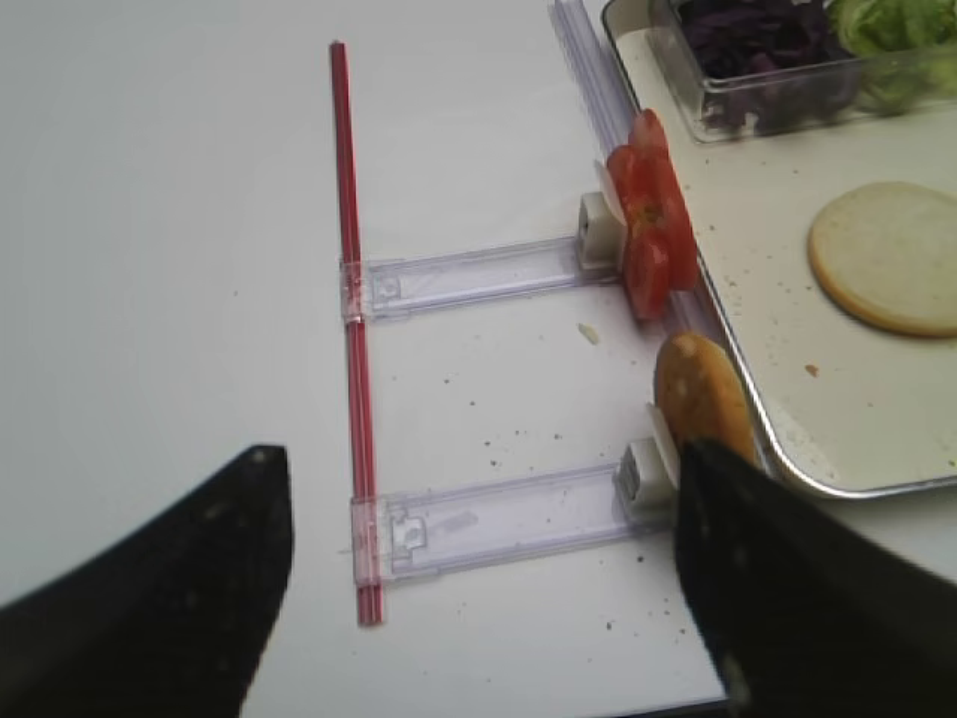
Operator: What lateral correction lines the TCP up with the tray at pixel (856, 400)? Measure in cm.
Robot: right by 18.0 cm
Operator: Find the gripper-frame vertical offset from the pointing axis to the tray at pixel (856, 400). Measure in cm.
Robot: down by 9.2 cm
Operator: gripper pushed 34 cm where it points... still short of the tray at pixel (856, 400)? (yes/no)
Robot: no
